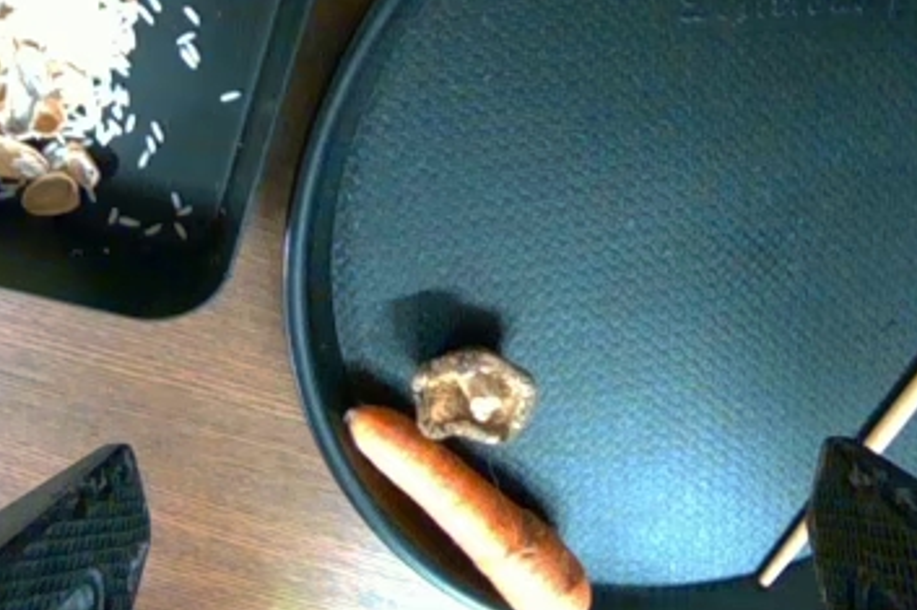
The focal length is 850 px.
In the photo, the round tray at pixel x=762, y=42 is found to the right of the gripper.
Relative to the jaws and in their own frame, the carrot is 1.0 centimetres to the right, 19.5 centimetres down and 16.3 centimetres forward.
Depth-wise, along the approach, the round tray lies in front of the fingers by 22.6 centimetres.
